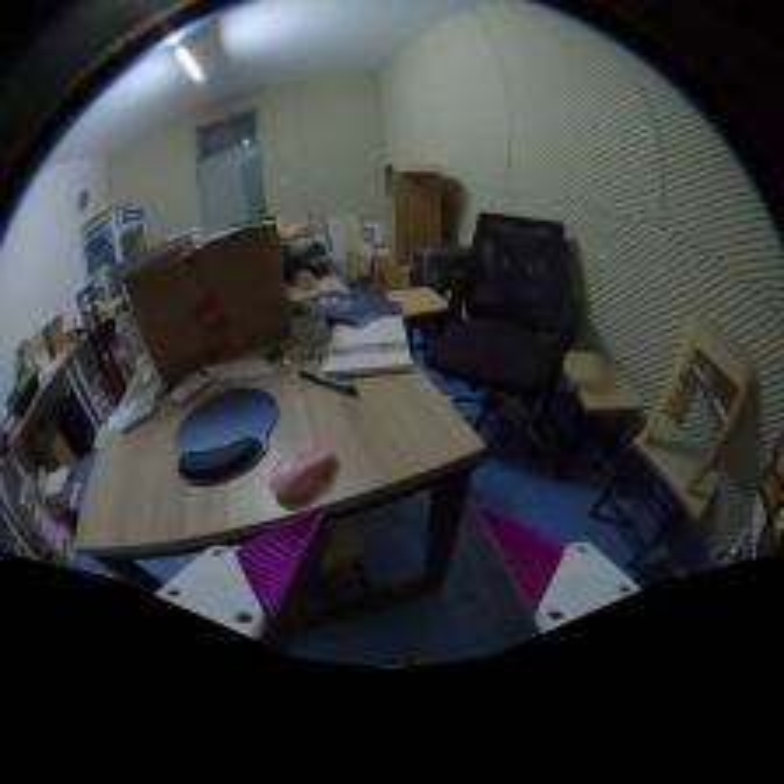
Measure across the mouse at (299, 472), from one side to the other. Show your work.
True size ≈ 6.7 cm
Edges: (282, 455), (317, 490)
Size in the image = √((317 − 282)² + (490 − 455)²) = 49 px
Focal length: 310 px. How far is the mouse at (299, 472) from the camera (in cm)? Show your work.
Depth = focal length × true size ÷ size in the image = 310 × 6.7 ÷ 49 = 42.4 cm
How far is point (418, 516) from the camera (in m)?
1.102
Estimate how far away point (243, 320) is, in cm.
70.5
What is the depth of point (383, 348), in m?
0.660
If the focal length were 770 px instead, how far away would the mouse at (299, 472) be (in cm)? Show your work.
Depth = focal length × true size ÷ size in the image = 770 × 6.7 ÷ 49 = 105.3 cm
